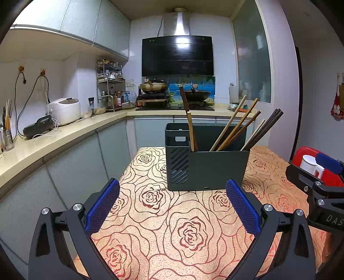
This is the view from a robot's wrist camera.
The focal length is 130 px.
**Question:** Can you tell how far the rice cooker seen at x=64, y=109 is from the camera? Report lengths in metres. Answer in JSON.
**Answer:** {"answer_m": 0.714}

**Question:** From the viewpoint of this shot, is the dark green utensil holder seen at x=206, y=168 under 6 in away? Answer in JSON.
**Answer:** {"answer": false}

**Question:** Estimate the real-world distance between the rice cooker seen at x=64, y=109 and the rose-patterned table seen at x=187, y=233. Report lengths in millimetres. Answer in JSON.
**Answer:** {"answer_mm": 1040}

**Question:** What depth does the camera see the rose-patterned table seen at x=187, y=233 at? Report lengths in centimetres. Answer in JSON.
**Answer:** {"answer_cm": 21.0}

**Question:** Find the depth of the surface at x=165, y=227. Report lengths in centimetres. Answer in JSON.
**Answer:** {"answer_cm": 22.5}

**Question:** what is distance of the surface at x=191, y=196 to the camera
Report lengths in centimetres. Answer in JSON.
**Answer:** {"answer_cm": 31.0}

